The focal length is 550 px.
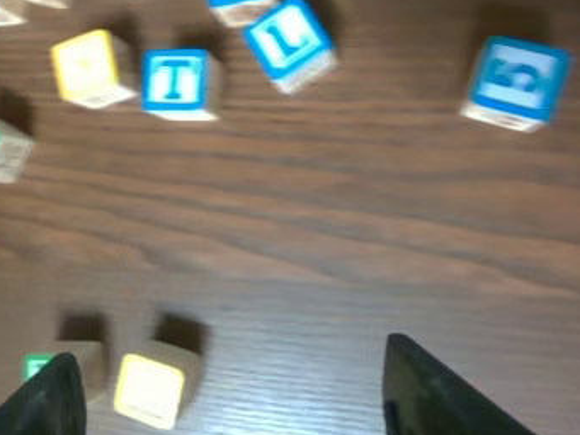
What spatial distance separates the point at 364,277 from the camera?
27.7 centimetres

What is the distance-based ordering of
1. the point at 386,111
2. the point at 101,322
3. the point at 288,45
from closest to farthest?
the point at 288,45 → the point at 386,111 → the point at 101,322

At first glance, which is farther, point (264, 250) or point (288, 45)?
point (264, 250)

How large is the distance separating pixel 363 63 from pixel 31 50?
7.55 inches

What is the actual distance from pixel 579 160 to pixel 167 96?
0.623 ft

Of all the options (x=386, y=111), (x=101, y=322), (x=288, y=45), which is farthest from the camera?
(x=101, y=322)

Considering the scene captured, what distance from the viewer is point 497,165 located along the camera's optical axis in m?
0.267

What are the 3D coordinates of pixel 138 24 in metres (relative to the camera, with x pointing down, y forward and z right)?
(-0.108, 0.294, -0.084)

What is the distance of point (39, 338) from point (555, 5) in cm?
31.6

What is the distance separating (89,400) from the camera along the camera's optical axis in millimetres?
280

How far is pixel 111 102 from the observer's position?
11.59 inches

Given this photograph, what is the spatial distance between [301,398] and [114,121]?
17.7 centimetres

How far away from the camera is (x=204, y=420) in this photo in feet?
0.955

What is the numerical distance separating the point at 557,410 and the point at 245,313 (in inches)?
5.77

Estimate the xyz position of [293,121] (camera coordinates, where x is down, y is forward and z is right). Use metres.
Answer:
(-0.049, 0.282, 0.001)

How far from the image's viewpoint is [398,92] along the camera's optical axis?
0.273 metres

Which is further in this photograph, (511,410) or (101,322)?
(101,322)

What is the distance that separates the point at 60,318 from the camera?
0.997ft

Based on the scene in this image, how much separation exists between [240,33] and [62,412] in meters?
0.241

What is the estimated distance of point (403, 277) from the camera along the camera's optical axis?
0.274m

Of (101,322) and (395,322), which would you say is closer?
(395,322)

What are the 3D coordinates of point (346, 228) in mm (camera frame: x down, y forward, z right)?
(5, 278, 27)

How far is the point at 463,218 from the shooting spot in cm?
27.0
